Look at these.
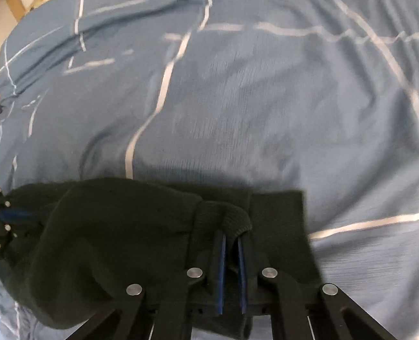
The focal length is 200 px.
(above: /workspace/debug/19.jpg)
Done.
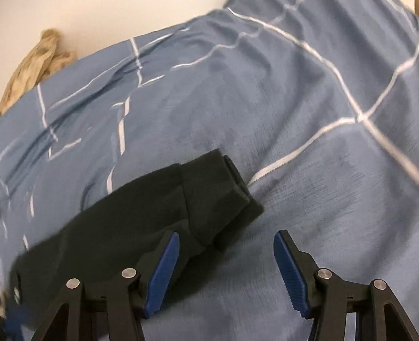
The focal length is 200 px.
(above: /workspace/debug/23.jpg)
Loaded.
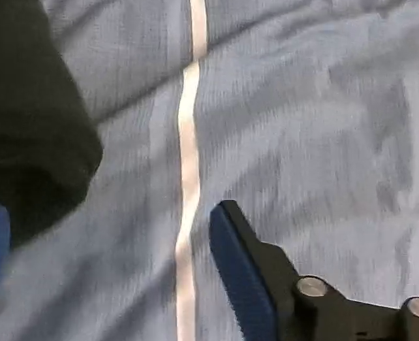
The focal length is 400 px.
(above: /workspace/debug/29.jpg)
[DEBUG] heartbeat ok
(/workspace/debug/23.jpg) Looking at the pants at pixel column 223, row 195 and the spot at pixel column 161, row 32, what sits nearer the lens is the pants at pixel column 223, row 195.
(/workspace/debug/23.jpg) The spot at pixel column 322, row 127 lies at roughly 6.9 inches from the camera.
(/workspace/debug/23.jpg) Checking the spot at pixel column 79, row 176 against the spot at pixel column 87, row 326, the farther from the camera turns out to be the spot at pixel column 79, row 176.
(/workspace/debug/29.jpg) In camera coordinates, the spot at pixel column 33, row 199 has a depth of 5.6 inches.
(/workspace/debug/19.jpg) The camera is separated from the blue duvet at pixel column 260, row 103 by 7.2 inches.
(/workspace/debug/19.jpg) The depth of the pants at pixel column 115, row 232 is 5.3 inches.
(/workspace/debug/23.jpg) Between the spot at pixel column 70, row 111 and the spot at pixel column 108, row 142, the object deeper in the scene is the spot at pixel column 70, row 111.
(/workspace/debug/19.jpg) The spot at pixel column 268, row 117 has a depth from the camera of 7.0 inches.
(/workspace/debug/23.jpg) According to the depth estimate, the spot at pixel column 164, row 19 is 25.5 inches from the camera.
